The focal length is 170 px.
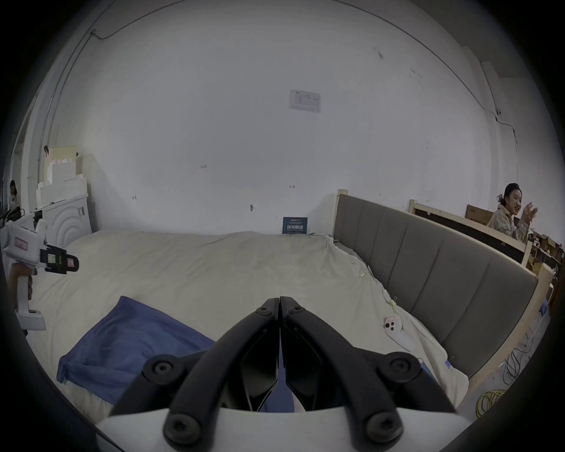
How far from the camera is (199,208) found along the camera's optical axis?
1.079 m

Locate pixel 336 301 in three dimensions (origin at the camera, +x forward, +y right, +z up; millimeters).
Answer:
(501, 177, -249)

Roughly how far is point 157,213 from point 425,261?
155.0cm

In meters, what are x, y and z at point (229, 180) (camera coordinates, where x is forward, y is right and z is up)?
(1.056, -0.357, 0.309)

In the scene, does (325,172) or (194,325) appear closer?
(194,325)

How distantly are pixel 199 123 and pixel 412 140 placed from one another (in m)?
1.764

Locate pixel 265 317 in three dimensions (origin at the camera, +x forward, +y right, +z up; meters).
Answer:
(0.080, -0.009, -0.048)

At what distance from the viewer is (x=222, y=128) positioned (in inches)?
37.23

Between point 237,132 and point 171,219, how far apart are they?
0.786m

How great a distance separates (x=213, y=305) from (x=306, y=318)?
19.26 inches

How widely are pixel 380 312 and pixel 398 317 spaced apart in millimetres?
90

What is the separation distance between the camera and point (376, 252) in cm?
63.4

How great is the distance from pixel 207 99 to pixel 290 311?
4.331 feet

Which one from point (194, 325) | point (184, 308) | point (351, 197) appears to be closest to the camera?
point (194, 325)

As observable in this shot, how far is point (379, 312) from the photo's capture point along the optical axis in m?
0.429

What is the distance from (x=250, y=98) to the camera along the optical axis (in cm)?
90.3

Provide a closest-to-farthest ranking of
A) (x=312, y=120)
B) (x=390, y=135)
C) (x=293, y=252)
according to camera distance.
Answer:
1. (x=293, y=252)
2. (x=312, y=120)
3. (x=390, y=135)

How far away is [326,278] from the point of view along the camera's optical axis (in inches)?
24.86

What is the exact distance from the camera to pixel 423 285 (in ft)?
1.218

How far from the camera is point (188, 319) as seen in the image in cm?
39.0

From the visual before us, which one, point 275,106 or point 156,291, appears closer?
point 156,291

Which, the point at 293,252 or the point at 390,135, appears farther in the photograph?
the point at 390,135

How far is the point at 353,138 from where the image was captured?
1059 millimetres
